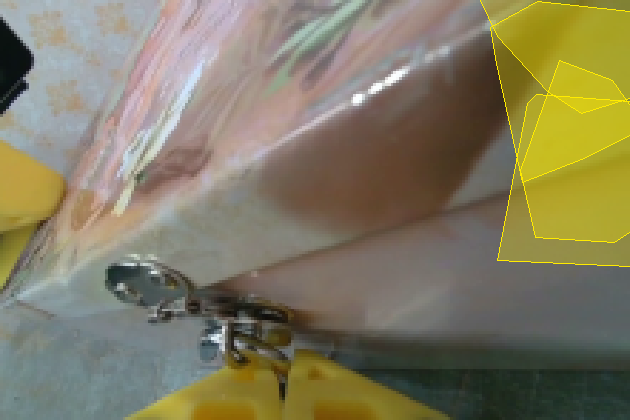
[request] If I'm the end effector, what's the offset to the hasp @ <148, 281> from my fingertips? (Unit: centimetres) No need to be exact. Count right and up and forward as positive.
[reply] -2, 3, -1
